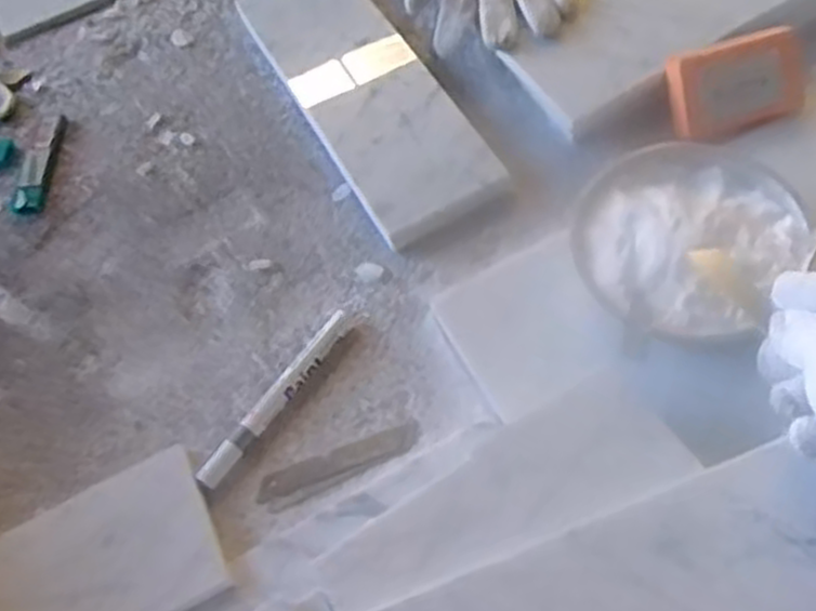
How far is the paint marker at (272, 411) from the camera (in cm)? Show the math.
Edge pixels: (349, 313), (200, 488)
Actual span parallel to the image plane ≈ 15.2 cm
Apparent span = √((349 − 200)² + (488 − 313)²) = 230 px
Focal length ≈ 860 px
Depth = focal length × actual span ÷ apparent span = 860 × 15.2 ÷ 230 = 56.8 cm
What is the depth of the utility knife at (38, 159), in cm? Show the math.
Edge pixels: (58, 114), (27, 216)
Actual span parallel to the image plane ≈ 8.7 cm
Apparent span = √((58 − 27)² + (216 − 114)²) = 107 px
Depth = focal length × actual span ÷ apparent span = 860 × 8.7 ÷ 107 = 69.9 cm
